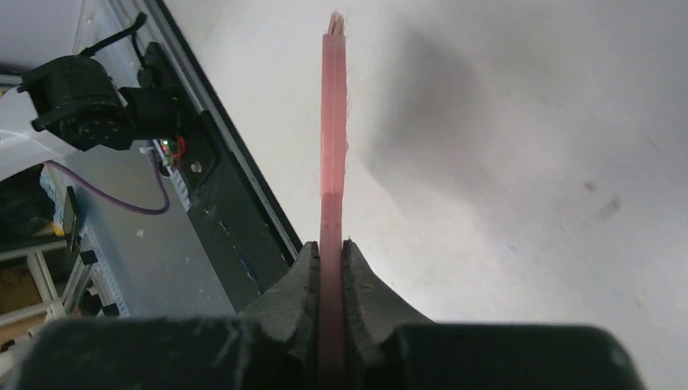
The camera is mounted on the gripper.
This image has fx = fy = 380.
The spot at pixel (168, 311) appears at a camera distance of 58.6cm.
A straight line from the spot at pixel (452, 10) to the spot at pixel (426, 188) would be 12.3cm long.
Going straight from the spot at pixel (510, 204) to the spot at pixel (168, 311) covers 54.3cm.
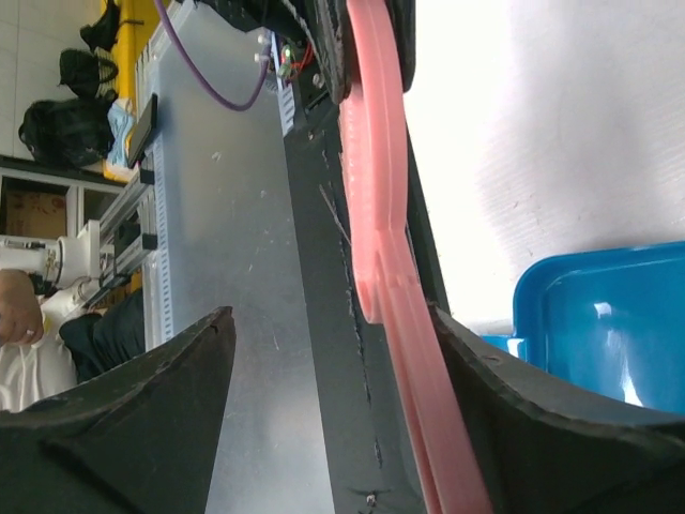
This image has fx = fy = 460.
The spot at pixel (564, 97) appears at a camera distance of 29.7cm.
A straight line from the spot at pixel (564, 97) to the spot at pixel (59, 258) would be 96.5cm long.
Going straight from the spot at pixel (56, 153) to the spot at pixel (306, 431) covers 246.7cm.
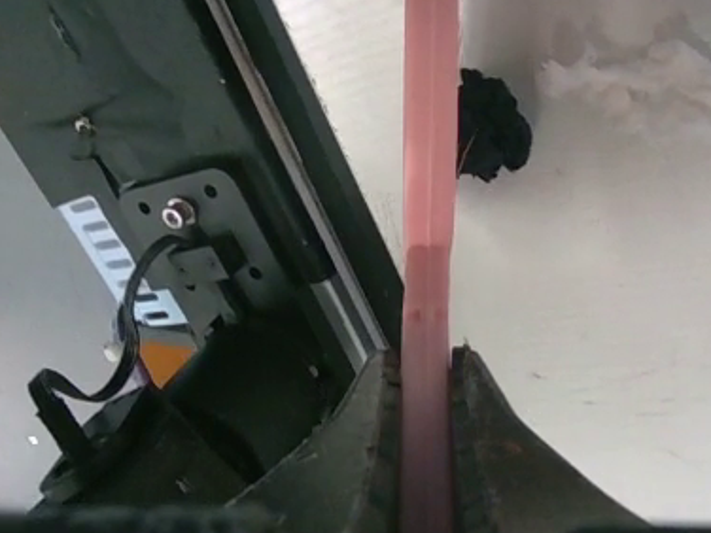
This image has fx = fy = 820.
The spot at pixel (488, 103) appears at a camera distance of 25.9cm.
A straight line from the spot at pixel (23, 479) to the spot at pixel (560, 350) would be 40.5cm long.
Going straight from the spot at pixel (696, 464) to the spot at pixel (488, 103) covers 16.8cm.
